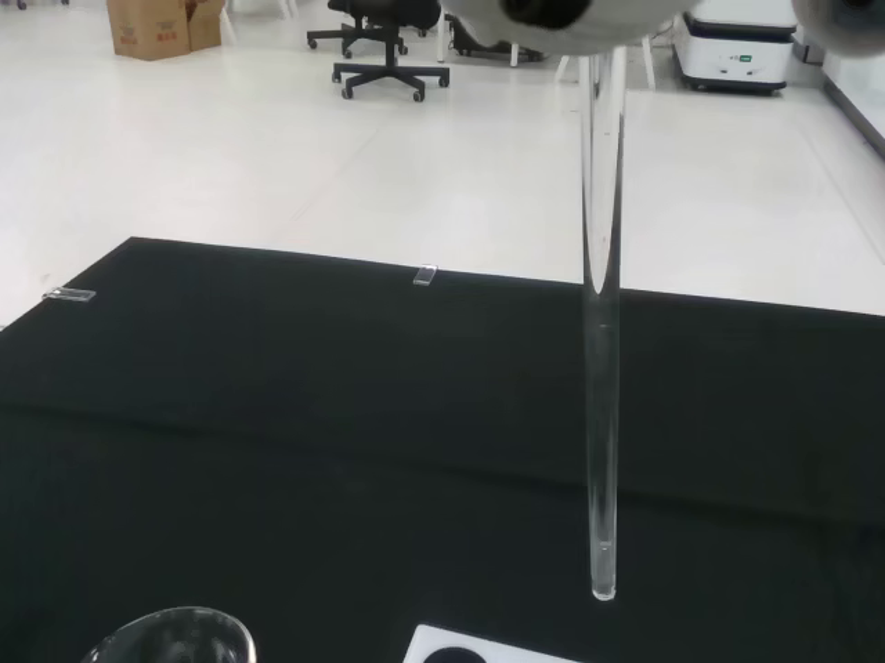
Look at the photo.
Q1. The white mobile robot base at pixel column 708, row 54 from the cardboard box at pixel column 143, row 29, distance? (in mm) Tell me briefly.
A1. Roughly 3310 mm in a straight line.

